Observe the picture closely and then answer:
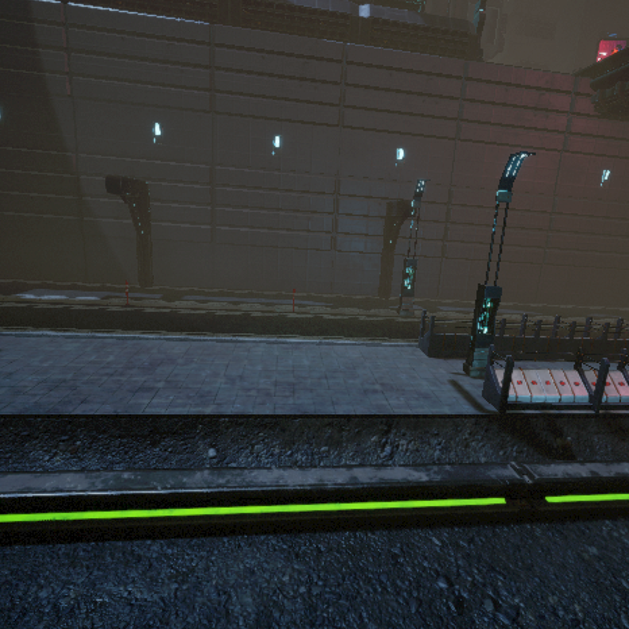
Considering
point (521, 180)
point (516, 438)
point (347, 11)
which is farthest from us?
point (521, 180)

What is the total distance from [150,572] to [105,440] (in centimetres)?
302

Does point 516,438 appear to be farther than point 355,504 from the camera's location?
Yes

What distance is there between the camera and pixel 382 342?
47.1 feet

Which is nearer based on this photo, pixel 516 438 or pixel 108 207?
pixel 516 438

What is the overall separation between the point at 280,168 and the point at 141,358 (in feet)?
44.0

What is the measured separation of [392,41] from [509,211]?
410 inches

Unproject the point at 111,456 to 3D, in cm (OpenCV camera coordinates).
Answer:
(-368, 264, 826)

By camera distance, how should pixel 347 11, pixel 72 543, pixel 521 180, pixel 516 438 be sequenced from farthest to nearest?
pixel 521 180, pixel 347 11, pixel 516 438, pixel 72 543

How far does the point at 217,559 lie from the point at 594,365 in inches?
486

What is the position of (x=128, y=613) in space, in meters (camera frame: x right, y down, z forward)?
(-2.29, 3.76, 5.53)

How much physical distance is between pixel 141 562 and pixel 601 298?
27.0 meters

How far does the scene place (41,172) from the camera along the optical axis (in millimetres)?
21363

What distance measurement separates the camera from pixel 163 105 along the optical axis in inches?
820

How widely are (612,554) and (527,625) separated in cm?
241

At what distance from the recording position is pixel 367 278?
2325cm

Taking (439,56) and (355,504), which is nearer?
(355,504)

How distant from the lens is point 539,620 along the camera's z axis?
533cm

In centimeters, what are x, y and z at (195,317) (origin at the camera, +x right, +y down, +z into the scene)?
(-430, 16, 1642)

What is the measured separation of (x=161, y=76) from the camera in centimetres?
2055

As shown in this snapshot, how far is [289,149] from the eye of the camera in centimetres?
2166

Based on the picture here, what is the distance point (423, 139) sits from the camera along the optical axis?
71.7ft

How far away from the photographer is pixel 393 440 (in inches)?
344
